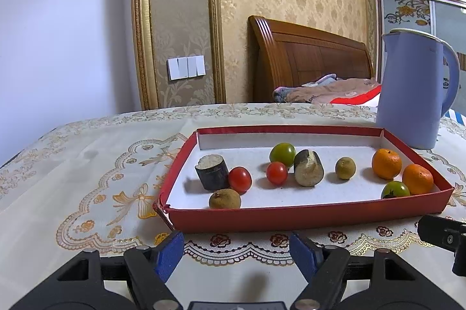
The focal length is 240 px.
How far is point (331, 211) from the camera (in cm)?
19.8
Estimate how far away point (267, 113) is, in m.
0.552
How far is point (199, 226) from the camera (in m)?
0.207
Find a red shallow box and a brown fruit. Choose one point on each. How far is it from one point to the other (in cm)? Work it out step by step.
Red shallow box: at (312, 209), depth ≈ 19.5 cm
Brown fruit: at (222, 199), depth ≈ 22.2 cm
Difference in the image plane ≈ 7.7 cm
Depth difference = 22.2 - 19.5 = 2.7 cm
Straight-line distance = √(difference in the image plane² + depth difference²) = √(7.7² + 2.7²) = 8.2 cm
